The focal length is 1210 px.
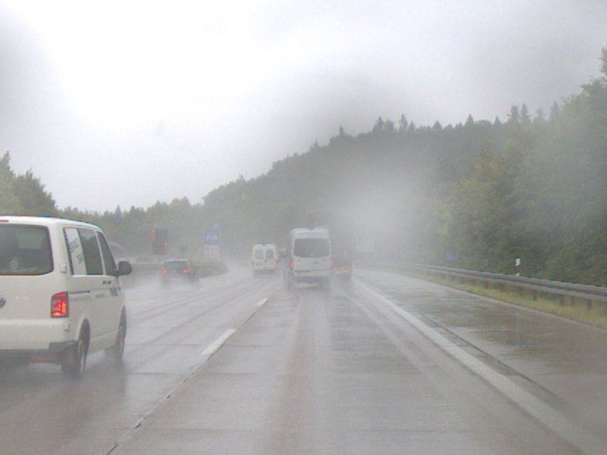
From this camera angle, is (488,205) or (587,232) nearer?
(587,232)

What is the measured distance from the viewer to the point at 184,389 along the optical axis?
13.2 m

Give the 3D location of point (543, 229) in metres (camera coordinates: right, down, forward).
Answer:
(11.63, 0.08, 58.48)

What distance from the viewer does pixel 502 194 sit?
65927 millimetres

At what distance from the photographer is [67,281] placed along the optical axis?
43.0 ft

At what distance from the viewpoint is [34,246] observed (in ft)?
42.5

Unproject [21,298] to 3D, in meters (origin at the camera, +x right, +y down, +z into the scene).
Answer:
(-2.97, 0.71, 12.86)

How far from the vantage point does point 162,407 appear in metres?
11.7

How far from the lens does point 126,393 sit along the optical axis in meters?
12.9

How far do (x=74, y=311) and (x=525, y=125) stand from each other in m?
55.1

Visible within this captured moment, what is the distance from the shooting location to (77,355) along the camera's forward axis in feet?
46.3

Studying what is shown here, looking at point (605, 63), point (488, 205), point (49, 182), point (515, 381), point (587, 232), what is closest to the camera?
point (49, 182)

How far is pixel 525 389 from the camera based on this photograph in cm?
1354

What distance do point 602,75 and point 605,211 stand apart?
4871mm

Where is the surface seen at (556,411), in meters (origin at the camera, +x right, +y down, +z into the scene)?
(2.47, 1.71, 11.75)

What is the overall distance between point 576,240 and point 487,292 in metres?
9.92

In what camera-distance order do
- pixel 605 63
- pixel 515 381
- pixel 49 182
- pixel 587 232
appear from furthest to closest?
1. pixel 587 232
2. pixel 605 63
3. pixel 515 381
4. pixel 49 182

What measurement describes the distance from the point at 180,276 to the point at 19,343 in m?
47.5

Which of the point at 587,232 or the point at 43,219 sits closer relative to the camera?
the point at 43,219

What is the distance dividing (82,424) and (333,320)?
57.6 m

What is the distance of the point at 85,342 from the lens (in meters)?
14.6

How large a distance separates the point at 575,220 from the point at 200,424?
4317 cm

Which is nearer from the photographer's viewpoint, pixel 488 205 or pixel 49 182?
pixel 49 182
